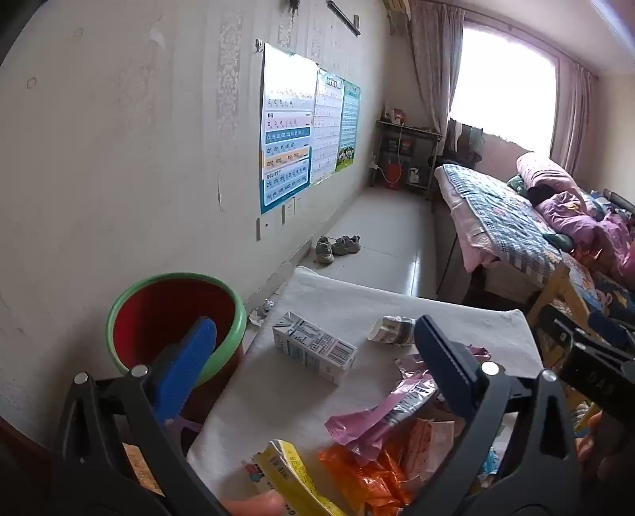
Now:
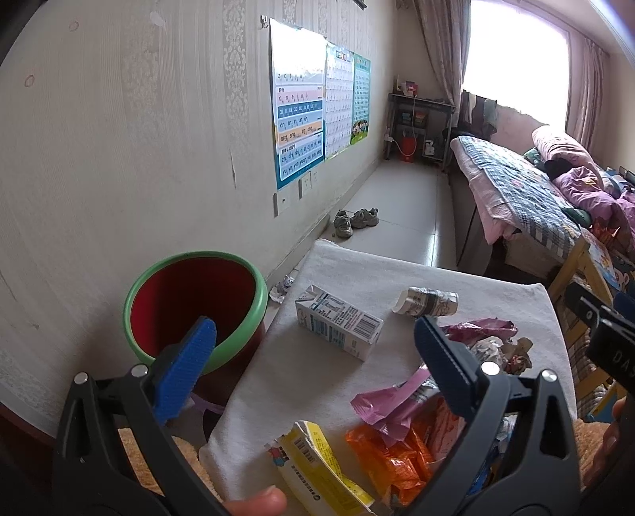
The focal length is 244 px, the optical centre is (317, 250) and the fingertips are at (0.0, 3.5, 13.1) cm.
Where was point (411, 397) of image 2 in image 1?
[383, 420]
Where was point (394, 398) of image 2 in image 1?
[366, 421]
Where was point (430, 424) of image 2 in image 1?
[403, 446]
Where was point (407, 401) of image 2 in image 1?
[379, 423]
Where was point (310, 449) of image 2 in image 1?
[285, 467]
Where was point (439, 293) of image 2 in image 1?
[414, 322]
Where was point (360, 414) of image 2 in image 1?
[333, 435]
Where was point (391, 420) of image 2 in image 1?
[363, 442]
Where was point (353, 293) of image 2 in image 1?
[330, 320]
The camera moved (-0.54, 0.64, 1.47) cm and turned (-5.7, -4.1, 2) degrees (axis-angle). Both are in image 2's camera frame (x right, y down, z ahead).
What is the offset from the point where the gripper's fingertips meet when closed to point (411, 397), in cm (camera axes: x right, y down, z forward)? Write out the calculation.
In image 1: (383, 420)
Lens distortion: too large to triangulate
Depth by eye ≈ 19.2 cm
Right of the camera ≈ 9.2 cm
Down from the camera ≈ 14.3 cm
From the fingertips = (right, down, depth) - fingertips = (9.2, 14.3, 19.2) - (0.0, 3.5, 13.1) = (9.2, 10.8, 6.1) cm
Would closing now pinch that exact spot? no
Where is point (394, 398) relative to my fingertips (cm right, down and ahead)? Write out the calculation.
In image 1: (366, 421)
Lens distortion: too large to triangulate
Depth by eye ≈ 19.8 cm
Right of the camera ≈ 7.6 cm
Down from the camera ≈ 14.5 cm
From the fingertips = (right, down, depth) - fingertips = (7.6, 14.5, 19.8) - (0.0, 3.5, 13.1) = (7.6, 11.0, 6.7) cm
Would closing now pinch that exact spot? no
